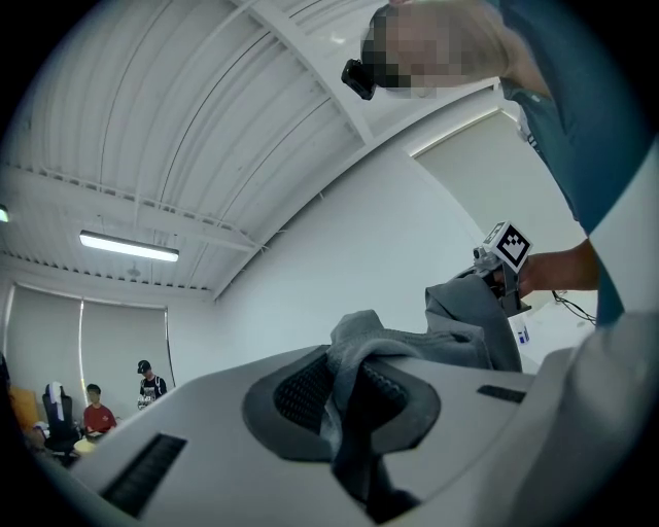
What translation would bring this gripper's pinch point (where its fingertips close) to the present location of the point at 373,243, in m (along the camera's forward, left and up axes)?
(1.153, -0.338, 0.240)

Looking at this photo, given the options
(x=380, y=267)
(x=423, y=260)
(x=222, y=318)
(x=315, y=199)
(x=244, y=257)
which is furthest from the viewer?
(x=222, y=318)

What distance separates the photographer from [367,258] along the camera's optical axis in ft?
4.188

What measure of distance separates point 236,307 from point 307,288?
64.94 inches

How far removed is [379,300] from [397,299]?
14.5 cm

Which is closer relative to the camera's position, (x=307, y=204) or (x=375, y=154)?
(x=375, y=154)

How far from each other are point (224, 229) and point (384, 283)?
187.7 centimetres

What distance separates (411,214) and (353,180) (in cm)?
69.1

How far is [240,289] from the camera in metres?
2.332

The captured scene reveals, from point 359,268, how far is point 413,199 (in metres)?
0.723

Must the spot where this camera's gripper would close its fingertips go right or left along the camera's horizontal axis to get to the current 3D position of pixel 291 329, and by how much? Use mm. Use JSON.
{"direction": "left", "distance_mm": 451}

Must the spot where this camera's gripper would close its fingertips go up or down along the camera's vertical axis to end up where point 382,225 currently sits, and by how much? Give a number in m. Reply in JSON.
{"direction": "up", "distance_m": 0.386}

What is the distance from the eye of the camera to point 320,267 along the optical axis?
1.524m

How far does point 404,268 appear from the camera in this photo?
110.3cm

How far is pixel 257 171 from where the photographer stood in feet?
4.137

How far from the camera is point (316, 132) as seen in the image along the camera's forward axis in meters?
1.123

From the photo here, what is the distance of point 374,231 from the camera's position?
4.169ft

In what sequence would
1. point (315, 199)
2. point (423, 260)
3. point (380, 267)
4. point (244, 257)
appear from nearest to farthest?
point (423, 260)
point (380, 267)
point (315, 199)
point (244, 257)

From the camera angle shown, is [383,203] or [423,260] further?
[383,203]

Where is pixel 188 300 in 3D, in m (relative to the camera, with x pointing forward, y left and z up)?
(2.330, 2.732, -0.657)

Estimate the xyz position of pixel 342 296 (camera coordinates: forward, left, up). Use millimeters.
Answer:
(1358, -95, -276)

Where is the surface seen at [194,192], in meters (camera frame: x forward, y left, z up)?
(1.134, 1.331, 0.708)

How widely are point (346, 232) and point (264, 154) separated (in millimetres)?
1037

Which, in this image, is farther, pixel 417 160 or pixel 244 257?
pixel 244 257

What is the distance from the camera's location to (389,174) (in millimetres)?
1245

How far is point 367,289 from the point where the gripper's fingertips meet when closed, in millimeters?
1177

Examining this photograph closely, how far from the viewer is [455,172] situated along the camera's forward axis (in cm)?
102.7
